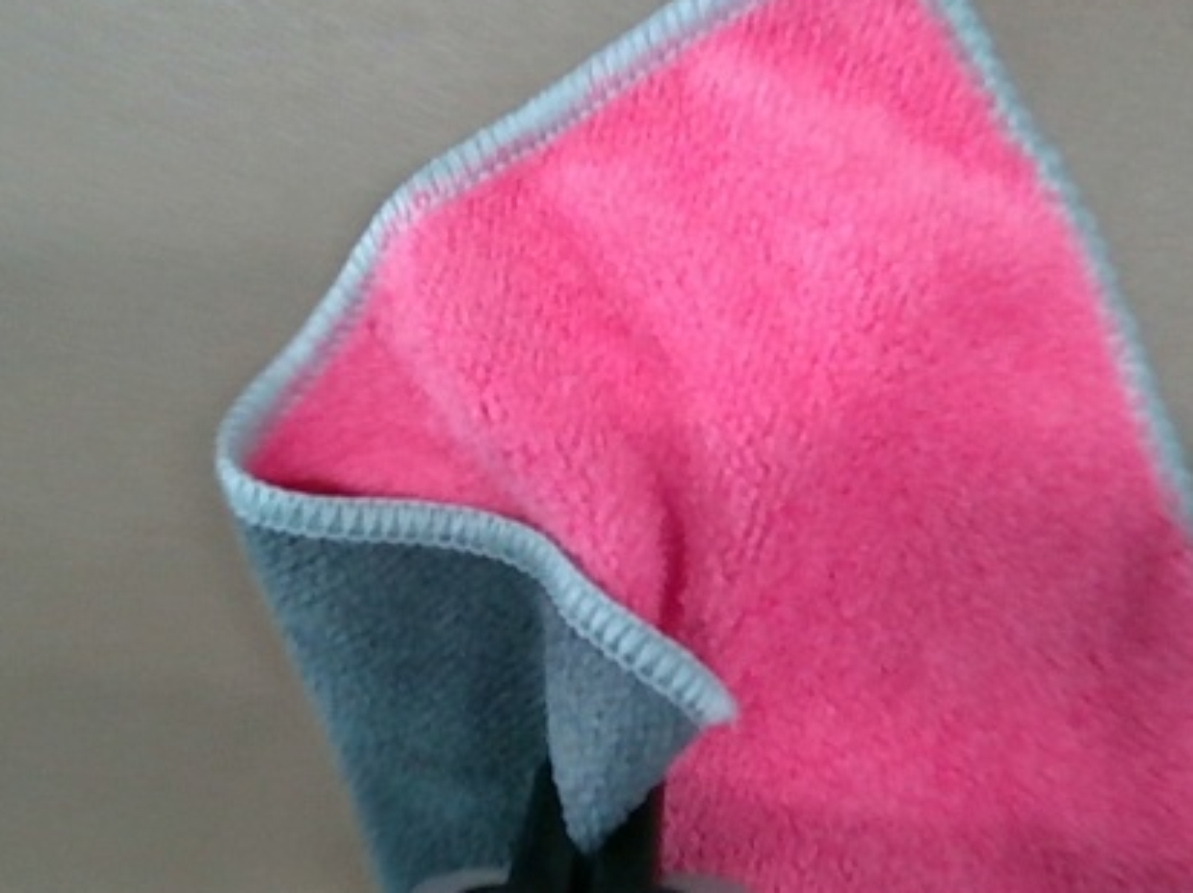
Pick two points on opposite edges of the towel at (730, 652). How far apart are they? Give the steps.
Actual span ≈ 12.6 cm
Opposite edges: (359, 805), (1182, 467)
Apparent span = √((1182 − 359)² + (805 − 467)²) = 890 px
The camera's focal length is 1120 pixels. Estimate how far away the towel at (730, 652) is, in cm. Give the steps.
Depth = focal length × actual span / apparent span = 1120 × 12.6 / 890 = 15.9 cm
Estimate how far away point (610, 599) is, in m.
0.144
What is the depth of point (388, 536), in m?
0.151
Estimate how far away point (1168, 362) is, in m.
0.155
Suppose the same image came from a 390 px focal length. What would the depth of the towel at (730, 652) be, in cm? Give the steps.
Depth = focal length × actual span / apparent span = 390 × 12.6 / 890 = 5.5 cm
